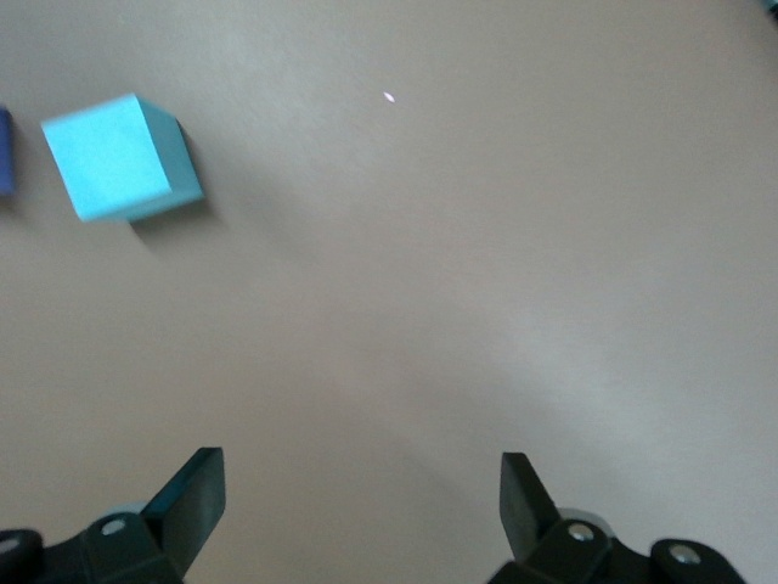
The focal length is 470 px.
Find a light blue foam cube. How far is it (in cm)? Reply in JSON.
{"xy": [119, 152], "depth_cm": 28.7}
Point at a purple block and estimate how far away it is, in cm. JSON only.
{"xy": [6, 183], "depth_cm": 33.7}
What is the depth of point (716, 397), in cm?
38.7
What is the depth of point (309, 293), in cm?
36.2
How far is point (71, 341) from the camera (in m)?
0.361
